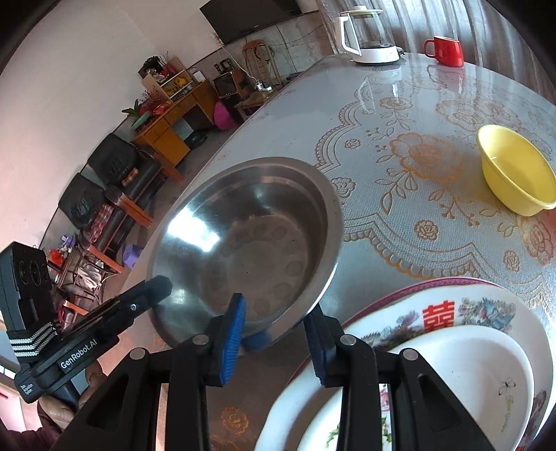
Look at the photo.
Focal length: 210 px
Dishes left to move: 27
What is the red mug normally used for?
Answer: Drinking hot drinks
I want the one farther from the camera, pixel (x=217, y=89) or the point near (x=250, y=243).
Answer: pixel (x=217, y=89)
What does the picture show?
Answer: A black gripper is at a table with a patterned cover, holding a shiny metal bowl near some white plates or dishes, with a yellow cup, a red mug and a glass jug further back.
From where the camera sits, does pixel (x=191, y=127) lie nearer than the desk near (x=399, y=215)? Write 1 for yes and 0 for no.
Answer: 0
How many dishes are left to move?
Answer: There are 27 dishes left to move.
